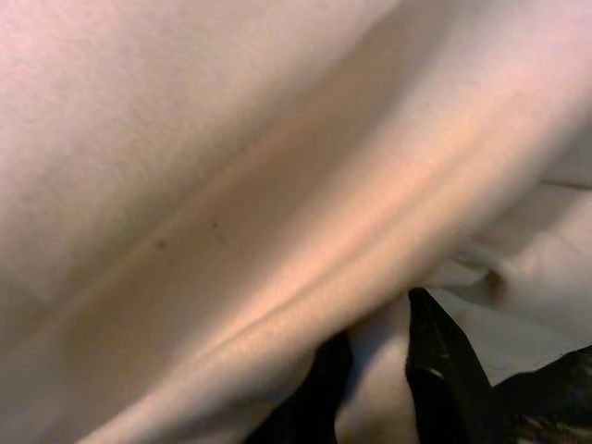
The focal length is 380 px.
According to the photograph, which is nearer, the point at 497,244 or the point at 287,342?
the point at 287,342

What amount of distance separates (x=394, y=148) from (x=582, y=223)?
5.0 centimetres

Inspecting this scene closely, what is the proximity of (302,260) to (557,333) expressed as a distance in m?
0.084

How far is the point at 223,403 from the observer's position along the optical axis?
63 millimetres

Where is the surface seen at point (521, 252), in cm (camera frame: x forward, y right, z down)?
(8.8, 5.3, 0.9)

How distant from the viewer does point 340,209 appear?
7.2 cm

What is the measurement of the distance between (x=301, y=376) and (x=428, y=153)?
0.048 m

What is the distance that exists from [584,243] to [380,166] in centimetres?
5.4

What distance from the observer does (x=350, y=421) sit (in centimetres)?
7.1

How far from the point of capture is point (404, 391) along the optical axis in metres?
0.070

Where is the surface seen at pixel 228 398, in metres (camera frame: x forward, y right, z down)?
(0.063, -0.011, 0.030)

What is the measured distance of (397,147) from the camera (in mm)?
74

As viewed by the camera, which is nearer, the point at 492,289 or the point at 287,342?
the point at 287,342

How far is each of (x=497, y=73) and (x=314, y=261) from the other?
51 millimetres

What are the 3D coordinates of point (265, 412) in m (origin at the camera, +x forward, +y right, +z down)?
(0.066, -0.005, 0.034)

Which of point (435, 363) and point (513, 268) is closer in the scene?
point (435, 363)

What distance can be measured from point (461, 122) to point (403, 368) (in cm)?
4.8

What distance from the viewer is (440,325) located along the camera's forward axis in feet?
0.244

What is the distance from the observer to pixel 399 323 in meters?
0.072

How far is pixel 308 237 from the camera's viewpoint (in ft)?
0.235

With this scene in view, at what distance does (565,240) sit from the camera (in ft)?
0.287
